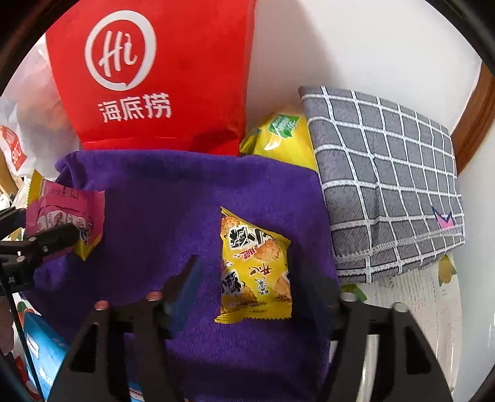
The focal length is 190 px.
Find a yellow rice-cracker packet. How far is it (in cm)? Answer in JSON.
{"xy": [256, 262], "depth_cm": 11.8}
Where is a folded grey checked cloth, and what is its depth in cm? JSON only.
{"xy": [380, 173], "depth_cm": 17.8}
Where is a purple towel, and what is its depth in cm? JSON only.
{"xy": [161, 198], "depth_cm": 18.6}
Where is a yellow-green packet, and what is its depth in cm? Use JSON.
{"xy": [281, 138], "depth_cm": 19.3}
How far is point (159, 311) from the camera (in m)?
0.068
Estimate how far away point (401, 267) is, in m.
0.137
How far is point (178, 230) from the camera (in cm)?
17.0
